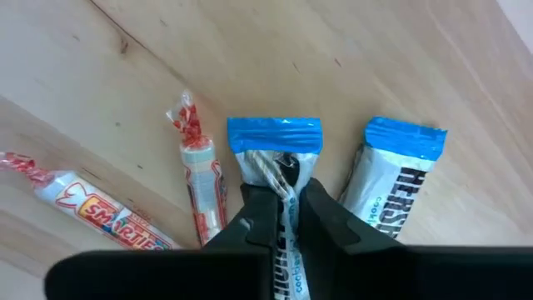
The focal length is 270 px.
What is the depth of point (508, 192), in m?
0.118
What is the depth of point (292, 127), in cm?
9.4
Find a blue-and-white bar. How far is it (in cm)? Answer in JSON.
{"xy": [275, 150], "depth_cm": 9.5}
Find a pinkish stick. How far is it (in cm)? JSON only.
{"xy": [201, 178], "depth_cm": 9.7}
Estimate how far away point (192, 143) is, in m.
0.093
